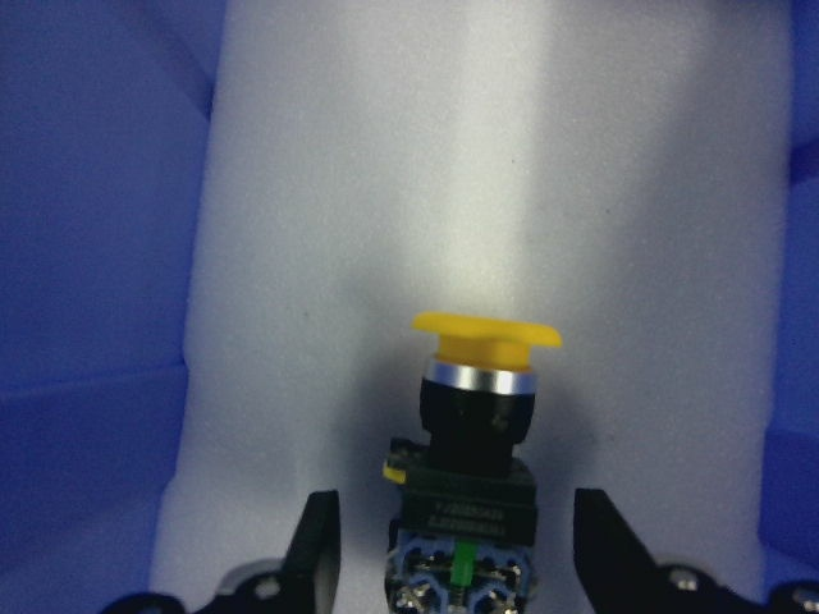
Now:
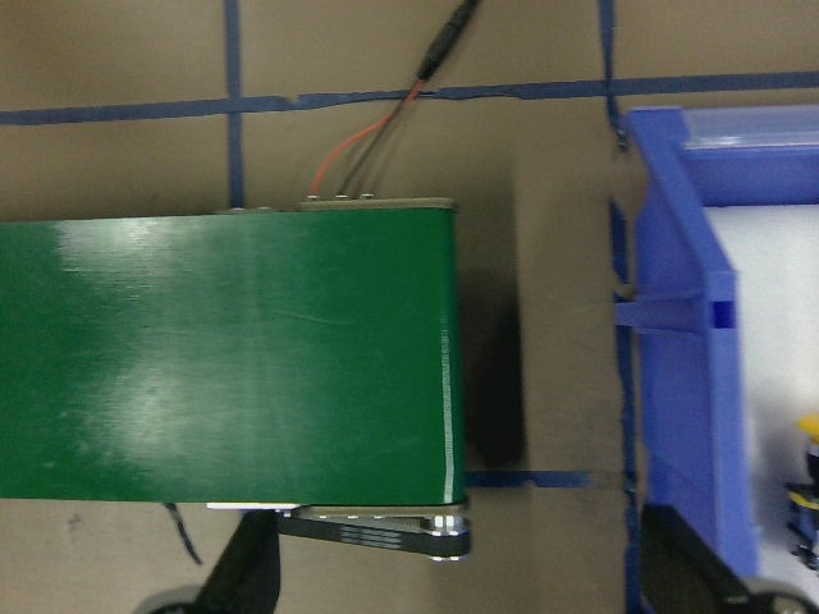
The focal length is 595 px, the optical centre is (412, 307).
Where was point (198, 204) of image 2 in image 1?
out of view
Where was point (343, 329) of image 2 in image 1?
out of view
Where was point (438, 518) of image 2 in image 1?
out of view
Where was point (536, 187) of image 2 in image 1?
out of view
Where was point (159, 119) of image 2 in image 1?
out of view
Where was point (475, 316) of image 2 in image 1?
out of view
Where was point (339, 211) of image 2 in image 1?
out of view
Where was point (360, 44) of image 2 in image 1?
out of view
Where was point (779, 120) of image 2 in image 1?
out of view
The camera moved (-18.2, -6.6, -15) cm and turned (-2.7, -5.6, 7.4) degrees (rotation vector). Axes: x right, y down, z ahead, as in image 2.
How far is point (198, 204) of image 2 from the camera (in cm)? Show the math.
Match in image 1: out of view, so can't triangulate
Depth: about 38.6 cm
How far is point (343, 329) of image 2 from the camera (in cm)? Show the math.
Match in image 1: out of view, so can't triangulate
Depth: about 30.9 cm
